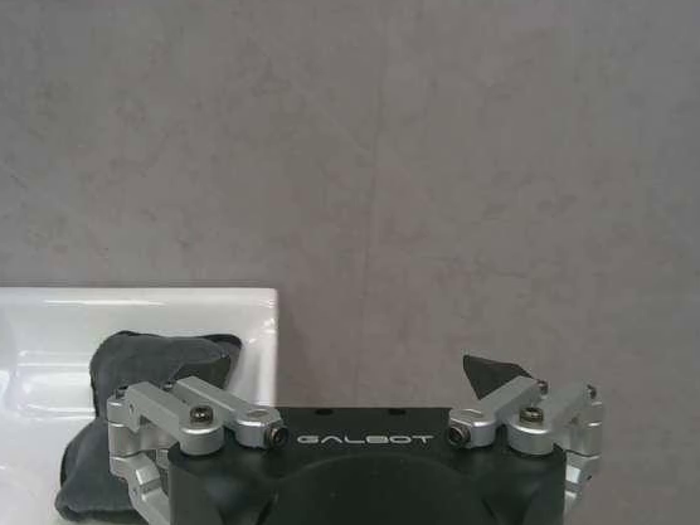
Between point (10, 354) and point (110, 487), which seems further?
point (10, 354)

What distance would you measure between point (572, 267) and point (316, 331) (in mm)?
228

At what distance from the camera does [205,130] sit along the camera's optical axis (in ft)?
1.140

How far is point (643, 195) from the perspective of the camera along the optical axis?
409 millimetres

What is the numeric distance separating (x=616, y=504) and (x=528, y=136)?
1.506ft

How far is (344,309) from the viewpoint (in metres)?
0.429

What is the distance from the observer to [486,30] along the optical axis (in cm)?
33.8

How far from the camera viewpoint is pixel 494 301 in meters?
0.442

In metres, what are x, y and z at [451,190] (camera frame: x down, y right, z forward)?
(-0.057, 0.079, 0.390)

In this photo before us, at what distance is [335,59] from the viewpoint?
33.6 cm

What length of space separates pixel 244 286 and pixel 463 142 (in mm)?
210

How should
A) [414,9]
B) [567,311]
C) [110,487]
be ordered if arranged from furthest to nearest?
[567,311] > [414,9] > [110,487]

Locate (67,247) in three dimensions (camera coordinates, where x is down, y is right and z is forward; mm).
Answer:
(-12, -224, 376)

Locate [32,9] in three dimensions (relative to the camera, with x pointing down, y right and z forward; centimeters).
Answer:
(-16.3, -20.4, 29.9)

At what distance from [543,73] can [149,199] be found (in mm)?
305

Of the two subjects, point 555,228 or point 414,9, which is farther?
point 555,228

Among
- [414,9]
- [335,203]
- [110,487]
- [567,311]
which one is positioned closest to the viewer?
[110,487]

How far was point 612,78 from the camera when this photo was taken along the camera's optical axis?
1.190 ft

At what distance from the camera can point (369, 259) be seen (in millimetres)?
410

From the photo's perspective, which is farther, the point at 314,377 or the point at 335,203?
the point at 314,377

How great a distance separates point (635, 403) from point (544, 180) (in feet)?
0.899

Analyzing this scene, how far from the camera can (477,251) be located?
16.42 inches
